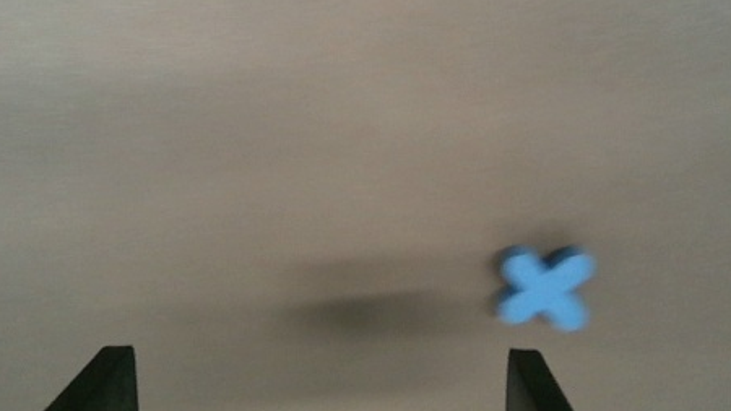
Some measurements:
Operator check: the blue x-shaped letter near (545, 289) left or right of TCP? Right
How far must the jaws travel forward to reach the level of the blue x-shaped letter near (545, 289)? 2.3 centimetres
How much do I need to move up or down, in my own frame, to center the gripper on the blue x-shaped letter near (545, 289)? Up 1.8 centimetres
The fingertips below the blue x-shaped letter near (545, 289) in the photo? Yes
